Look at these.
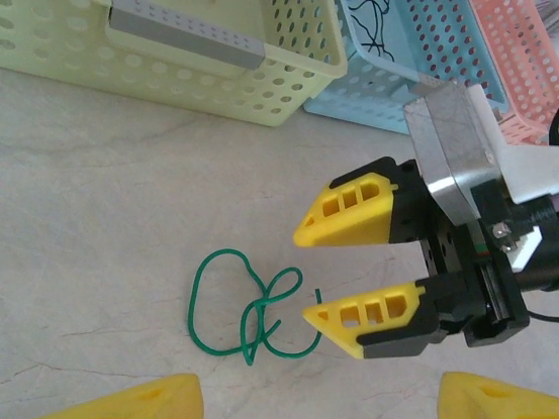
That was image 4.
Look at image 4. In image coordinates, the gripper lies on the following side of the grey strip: right.
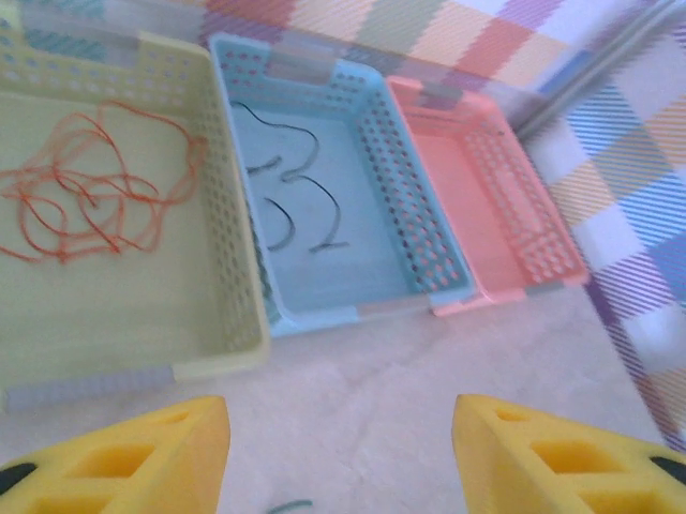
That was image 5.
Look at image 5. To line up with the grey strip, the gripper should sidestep left.
